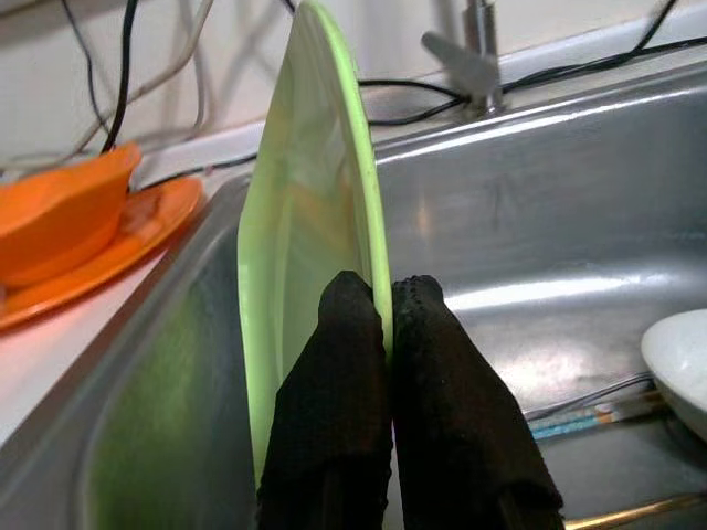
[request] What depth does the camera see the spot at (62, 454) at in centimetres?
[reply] 17.4 cm
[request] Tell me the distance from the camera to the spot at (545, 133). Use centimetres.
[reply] 37.1 cm
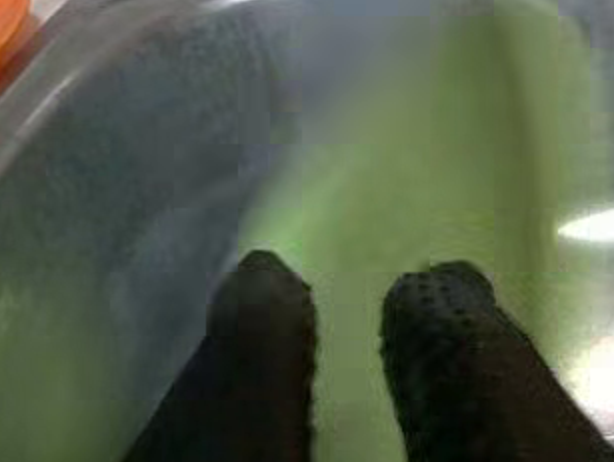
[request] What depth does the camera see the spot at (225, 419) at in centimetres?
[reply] 6.8 cm
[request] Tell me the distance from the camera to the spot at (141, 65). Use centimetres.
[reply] 36.1 cm
